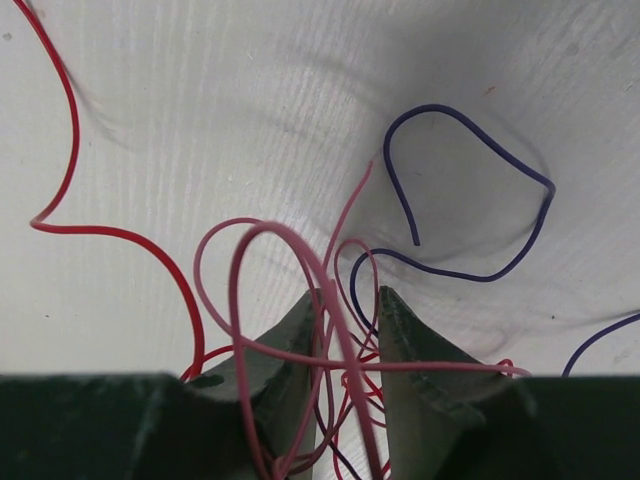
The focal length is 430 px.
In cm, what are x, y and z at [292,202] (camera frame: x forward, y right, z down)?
(14.7, -0.9, -1.3)

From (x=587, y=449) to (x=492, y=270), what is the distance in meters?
0.122

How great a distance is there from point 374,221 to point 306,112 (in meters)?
0.042

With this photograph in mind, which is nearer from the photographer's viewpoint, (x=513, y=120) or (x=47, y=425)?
(x=47, y=425)

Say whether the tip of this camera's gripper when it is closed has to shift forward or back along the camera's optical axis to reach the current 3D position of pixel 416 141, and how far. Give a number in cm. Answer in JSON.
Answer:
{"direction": "back", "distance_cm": 2.8}

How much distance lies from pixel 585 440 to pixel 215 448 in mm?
34

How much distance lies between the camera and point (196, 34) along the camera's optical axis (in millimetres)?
119

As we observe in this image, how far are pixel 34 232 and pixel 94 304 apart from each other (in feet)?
0.150

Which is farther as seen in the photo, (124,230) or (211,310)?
(211,310)

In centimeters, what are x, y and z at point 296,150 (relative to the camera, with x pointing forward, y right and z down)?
(13.4, -0.7, -2.8)

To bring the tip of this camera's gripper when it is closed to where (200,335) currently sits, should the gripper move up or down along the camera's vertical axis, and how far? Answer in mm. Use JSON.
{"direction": "down", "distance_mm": 29}

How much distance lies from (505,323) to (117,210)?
15.6cm

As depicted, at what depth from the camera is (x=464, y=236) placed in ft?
0.449

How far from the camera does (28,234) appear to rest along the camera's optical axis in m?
0.198

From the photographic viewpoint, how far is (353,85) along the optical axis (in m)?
0.116

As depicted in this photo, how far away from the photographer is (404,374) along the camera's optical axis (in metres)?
0.075

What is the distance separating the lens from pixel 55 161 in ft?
0.538

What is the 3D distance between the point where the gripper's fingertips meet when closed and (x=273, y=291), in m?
0.042

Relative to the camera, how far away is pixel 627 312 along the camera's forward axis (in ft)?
0.455

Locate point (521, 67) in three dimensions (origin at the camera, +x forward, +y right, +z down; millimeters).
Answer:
(101, 49, -42)

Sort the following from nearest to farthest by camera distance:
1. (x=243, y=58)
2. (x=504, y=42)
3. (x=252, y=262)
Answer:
(x=504, y=42) < (x=243, y=58) < (x=252, y=262)

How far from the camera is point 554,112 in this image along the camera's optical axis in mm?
105

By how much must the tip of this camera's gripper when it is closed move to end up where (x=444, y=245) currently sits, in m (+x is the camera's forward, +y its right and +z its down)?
(-0.008, 0.032, -0.016)

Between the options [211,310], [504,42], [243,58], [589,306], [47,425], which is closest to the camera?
[47,425]

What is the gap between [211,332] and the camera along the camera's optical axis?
0.211 m

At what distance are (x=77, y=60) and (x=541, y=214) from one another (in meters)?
0.147

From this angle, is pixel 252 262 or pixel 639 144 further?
pixel 252 262
